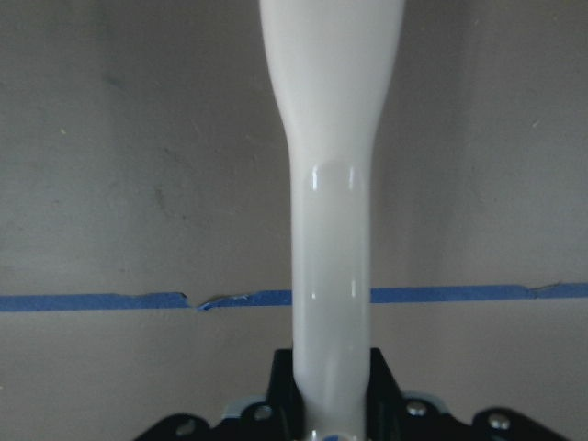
[request] what is distance of point x=94, y=244 to the camera
[reply] 0.219 metres.
[request] Estimate how far point x=119, y=325 lies from point x=87, y=107 in the physical scene.
[reply] 0.118 metres.
[request] Looking at this photo, would you say point x=512, y=13 is nearer to the camera than point x=119, y=325?
[reply] Yes.
[request] Which of point x=546, y=19 and point x=548, y=348 is the camera farther from?
[reply] Point x=548, y=348.
[request] How far does the camera sit from point x=202, y=231?
[reply] 0.220 metres.
[request] Is the camera more than 0.095 metres away from point x=87, y=107?
[reply] Yes.
[request] Could you work out the distance between point x=546, y=19 and point x=512, y=13?
[reply] 0.017 metres.
[request] What is the distance between point x=94, y=244 and point x=548, y=348, measured point to point?
[reply] 0.270 metres.
